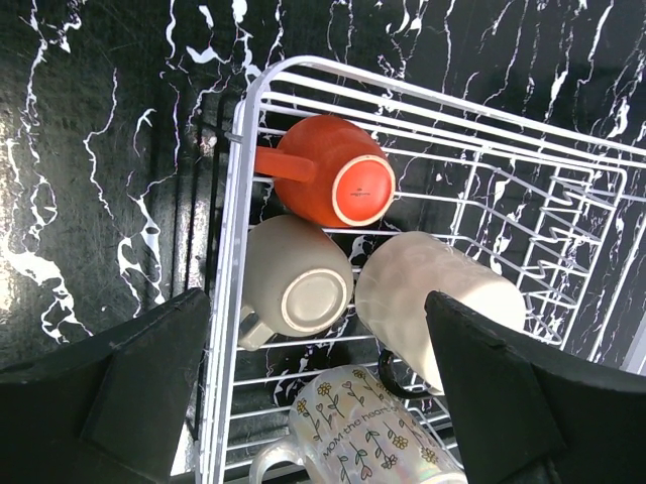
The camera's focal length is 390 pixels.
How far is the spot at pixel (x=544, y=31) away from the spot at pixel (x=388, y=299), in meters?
Around 0.275 m.
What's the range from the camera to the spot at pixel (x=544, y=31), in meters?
It's 0.335 m away.
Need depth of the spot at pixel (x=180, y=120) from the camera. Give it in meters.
0.228 m.
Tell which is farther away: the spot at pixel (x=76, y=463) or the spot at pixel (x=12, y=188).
That's the spot at pixel (x=12, y=188).
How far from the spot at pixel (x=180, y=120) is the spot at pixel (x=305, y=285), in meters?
That's roughly 0.121 m.
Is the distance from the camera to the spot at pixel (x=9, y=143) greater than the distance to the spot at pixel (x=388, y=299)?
nope
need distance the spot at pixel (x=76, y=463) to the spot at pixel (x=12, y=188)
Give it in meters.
Roughly 0.190 m in a straight line.
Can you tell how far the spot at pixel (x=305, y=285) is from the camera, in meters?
Roughly 0.213 m from the viewpoint.
